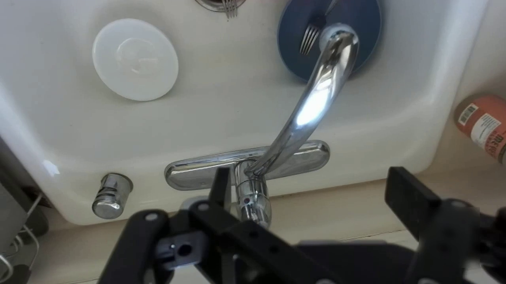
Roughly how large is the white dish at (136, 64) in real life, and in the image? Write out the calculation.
Real size ≈ 13.5 cm
Opposite edges: (108, 86), (162, 32)
Size in the image = √((162 - 108)² + (86 - 32)²) = 76 px
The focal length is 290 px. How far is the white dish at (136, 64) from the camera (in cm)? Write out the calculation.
Distance = focal length × real size / size in the image = 290 × 13.5 / 76 = 51.5 cm
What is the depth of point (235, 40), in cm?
52.6
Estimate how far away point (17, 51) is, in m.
0.37
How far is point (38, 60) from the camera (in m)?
0.40
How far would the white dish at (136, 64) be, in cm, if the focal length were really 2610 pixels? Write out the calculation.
Distance = focal length × real size / size in the image = 2610 × 13.5 / 76 = 463.6 cm
